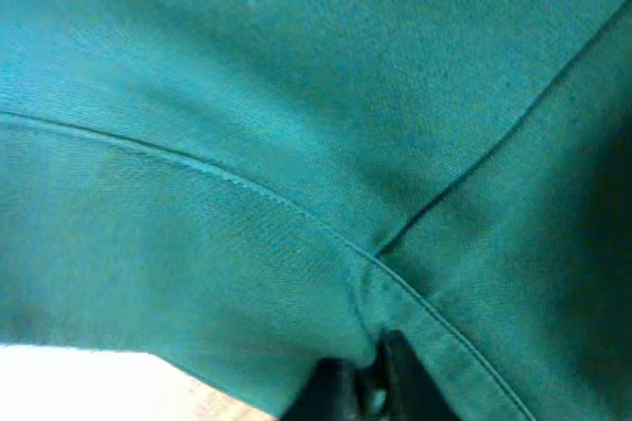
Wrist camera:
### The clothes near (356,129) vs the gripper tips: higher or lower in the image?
higher

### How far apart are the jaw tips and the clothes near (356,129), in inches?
2.1

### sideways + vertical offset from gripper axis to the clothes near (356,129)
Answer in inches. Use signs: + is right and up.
[-0.2, 1.8]

